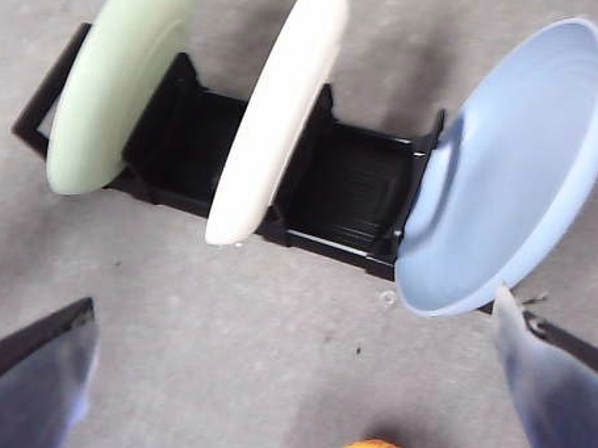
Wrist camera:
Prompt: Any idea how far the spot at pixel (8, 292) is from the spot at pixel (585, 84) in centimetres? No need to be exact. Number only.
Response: 47

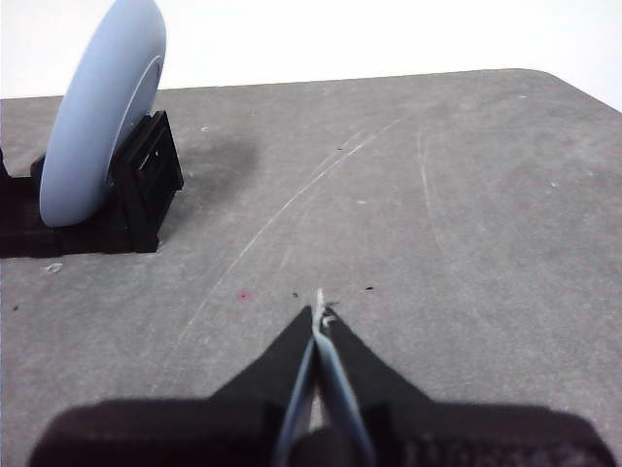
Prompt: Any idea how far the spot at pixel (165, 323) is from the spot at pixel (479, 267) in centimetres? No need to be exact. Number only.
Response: 23

